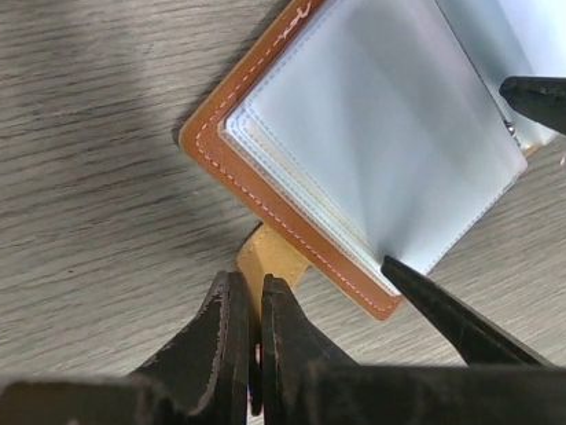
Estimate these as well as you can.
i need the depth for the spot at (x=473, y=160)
17.9 cm
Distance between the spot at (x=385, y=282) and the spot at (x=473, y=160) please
4.9 cm
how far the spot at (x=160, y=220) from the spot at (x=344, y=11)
7.3 cm
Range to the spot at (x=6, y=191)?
12.4 cm
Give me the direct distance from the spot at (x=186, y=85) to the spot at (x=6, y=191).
5.0 cm
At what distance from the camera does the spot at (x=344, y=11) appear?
14.0 cm
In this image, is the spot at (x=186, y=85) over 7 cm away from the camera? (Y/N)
Y
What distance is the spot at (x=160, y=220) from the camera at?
14.5 cm
